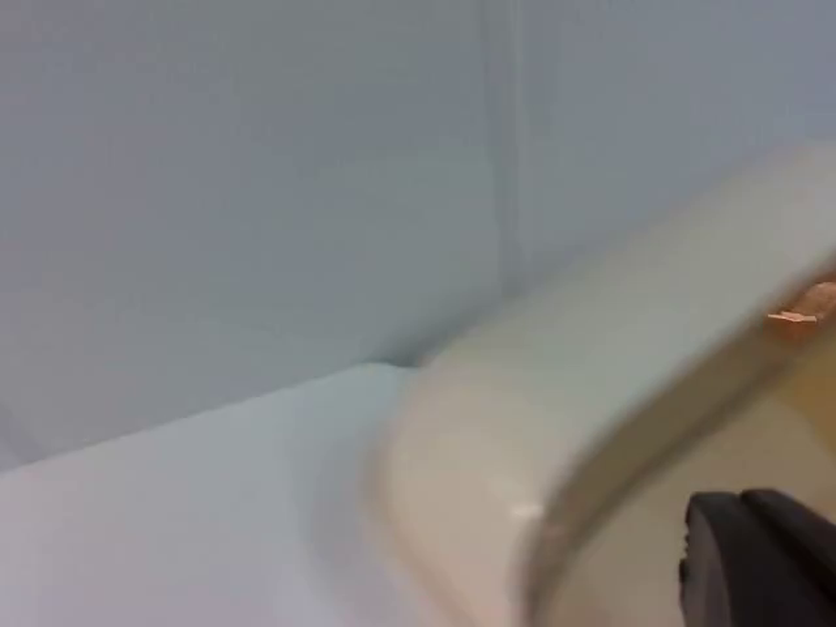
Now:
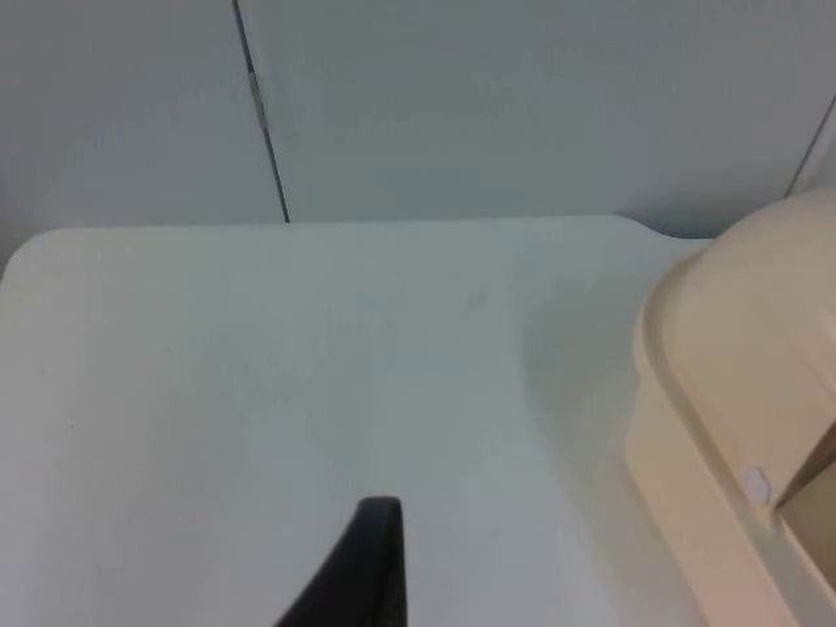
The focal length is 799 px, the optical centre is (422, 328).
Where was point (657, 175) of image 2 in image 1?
[390, 306]
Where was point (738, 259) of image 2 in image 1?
[407, 404]
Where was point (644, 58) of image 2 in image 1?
[325, 211]
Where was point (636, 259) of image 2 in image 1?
[394, 389]
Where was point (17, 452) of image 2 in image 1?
out of view
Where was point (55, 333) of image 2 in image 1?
out of view
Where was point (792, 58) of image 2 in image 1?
[462, 178]
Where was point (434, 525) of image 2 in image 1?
out of view
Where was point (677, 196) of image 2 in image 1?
[417, 319]
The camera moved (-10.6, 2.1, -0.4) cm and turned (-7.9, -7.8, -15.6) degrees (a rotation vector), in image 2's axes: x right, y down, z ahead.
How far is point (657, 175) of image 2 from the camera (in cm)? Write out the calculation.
In image 1: (390, 306)
Lens distortion: small
With the camera's turn undone = (390, 306) rotated by (7.9, 7.8, 15.6) degrees = (521, 202)
Disparity in x = 521 − 657 = -136 px
Pixels from centre = 521 − 422 = 99 px
Depth = (focal length × move right − pixels from centre × move ahead) ÷ disparity = (799 × (-10.6) − 99 × (-0.4)) ÷ (-136) = (-8469.4 − (-39.6)) ÷ (-136) = -8429.8 ÷ (-136) = 62.0 cm
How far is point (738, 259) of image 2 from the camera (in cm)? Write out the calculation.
In image 1: (407, 404)
Lens distortion: small
With the camera's turn undone = (407, 404) rotated by (7.9, 7.8, 15.6) degrees = (510, 303)
Disparity in x = 510 − 738 = -228 px
Pixels from centre = 510 − 422 = 88 px
Depth = (focal length × move right − pixels from centre × move ahead) ÷ disparity = (799 × (-10.6) − 88 × (-0.4)) ÷ (-228) = (-8469.4 − (-35.2)) ÷ (-228) = -8434.2 ÷ (-228) = 37.0 cm
